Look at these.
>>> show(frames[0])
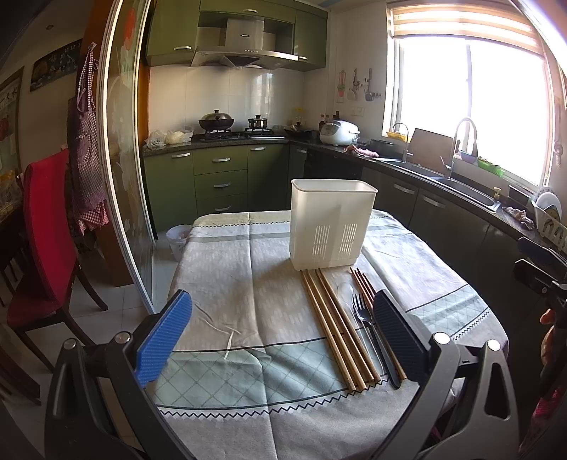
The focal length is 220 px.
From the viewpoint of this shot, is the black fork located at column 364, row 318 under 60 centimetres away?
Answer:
yes
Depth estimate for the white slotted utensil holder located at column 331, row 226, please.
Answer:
36.0 centimetres
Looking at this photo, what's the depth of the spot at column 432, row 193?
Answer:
82.6 centimetres
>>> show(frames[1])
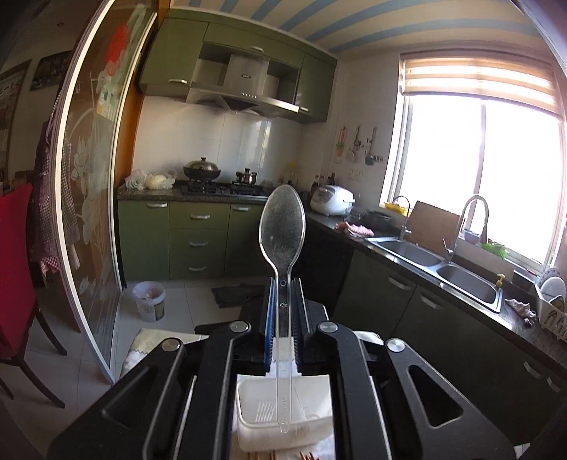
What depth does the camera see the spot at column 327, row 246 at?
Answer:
126.5 centimetres
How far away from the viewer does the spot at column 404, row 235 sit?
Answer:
126.9 centimetres
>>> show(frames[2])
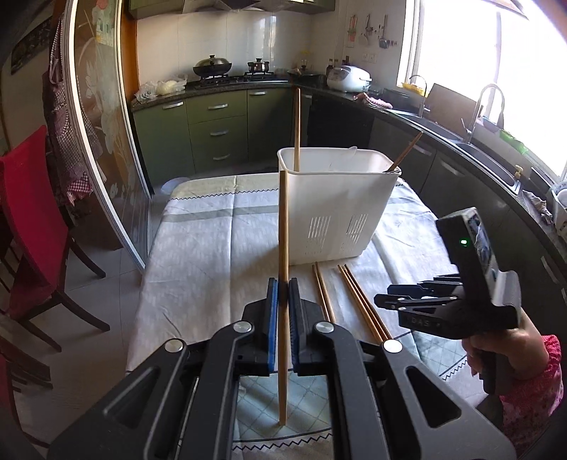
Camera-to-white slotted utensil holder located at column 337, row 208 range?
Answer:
24.8 centimetres
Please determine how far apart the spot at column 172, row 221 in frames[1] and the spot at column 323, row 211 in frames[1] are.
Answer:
110.1 centimetres
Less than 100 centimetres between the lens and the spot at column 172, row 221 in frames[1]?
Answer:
no
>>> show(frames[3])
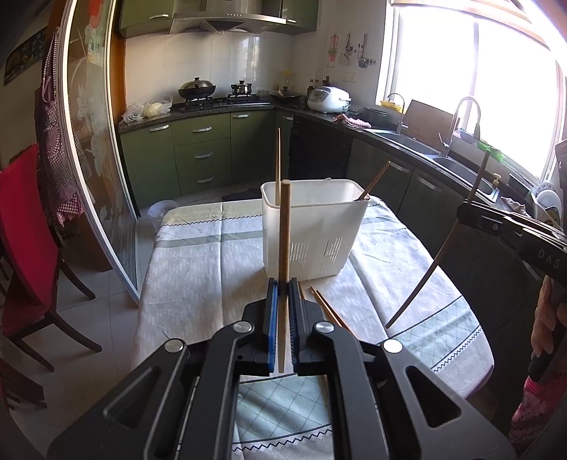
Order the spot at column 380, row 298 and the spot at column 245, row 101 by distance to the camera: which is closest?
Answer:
the spot at column 380, row 298
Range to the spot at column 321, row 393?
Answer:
21.7 centimetres
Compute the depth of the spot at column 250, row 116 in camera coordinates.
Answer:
157.6 centimetres
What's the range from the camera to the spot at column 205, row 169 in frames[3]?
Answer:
167.5 centimetres
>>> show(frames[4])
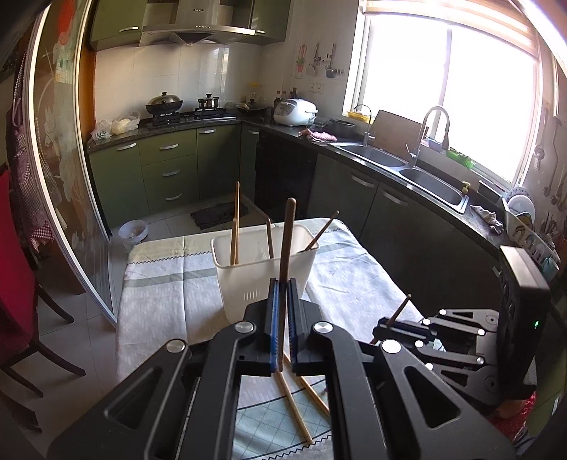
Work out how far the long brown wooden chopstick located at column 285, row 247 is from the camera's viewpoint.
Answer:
12.4 centimetres
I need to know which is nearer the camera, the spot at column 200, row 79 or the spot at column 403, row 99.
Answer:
the spot at column 403, row 99
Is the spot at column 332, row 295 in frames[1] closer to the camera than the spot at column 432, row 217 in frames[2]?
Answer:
no
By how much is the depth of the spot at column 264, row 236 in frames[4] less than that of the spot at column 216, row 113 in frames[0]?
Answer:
132.3 centimetres
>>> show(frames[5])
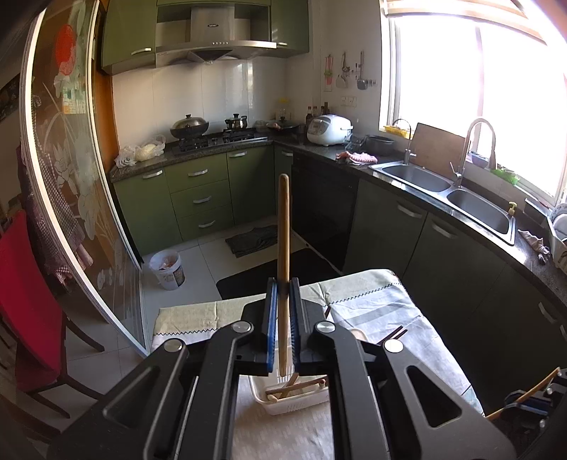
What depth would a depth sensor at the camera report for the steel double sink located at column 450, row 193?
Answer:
80.0 centimetres
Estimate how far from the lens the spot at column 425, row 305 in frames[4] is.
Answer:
84.1 centimetres
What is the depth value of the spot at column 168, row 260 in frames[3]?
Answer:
37.2 centimetres
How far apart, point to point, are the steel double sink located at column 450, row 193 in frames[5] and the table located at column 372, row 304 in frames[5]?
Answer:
77.7 centimetres
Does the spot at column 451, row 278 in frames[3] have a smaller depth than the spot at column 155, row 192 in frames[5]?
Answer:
yes
